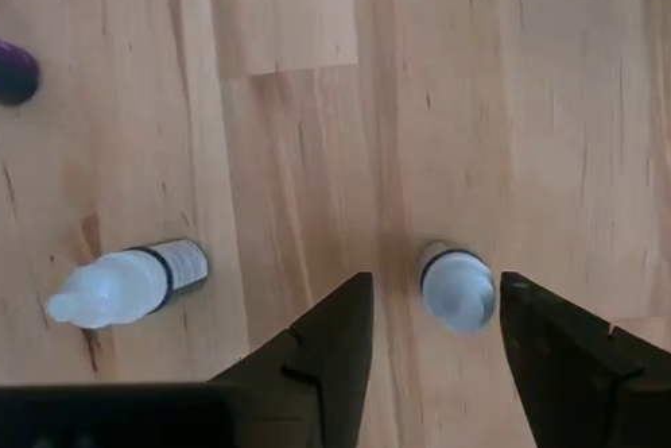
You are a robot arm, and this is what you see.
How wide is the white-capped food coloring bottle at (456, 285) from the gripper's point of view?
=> The white-capped food coloring bottle at (456, 285): about 1.8 cm.
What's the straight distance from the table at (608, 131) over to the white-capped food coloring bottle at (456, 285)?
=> Roughly 7.6 cm.
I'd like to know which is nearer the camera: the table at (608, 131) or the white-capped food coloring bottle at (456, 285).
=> The white-capped food coloring bottle is closer to the camera.
